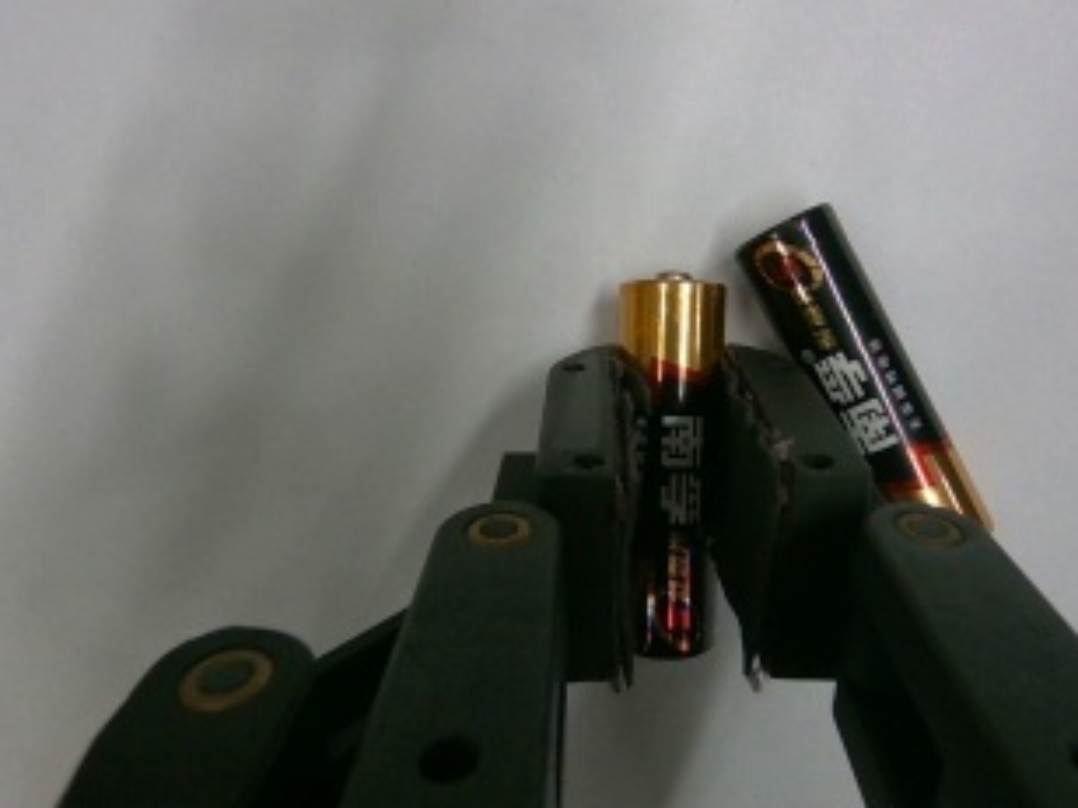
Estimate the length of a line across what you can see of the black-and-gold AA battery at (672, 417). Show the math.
Real size: about 4.5 cm
Endpoints: (672, 274), (672, 655)
Size in pixels = 655 - 274 = 381 px
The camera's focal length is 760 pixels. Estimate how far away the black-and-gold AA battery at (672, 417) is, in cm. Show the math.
Distance = focal length * real size / size in pixels = 760 * 4.5 / 381 = 9.0 cm
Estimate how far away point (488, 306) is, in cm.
11.0
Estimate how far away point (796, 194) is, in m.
0.109
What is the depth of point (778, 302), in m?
0.097
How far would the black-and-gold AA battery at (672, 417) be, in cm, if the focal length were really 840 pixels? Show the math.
Distance = focal length * real size / size in pixels = 840 * 4.5 / 381 = 9.9 cm
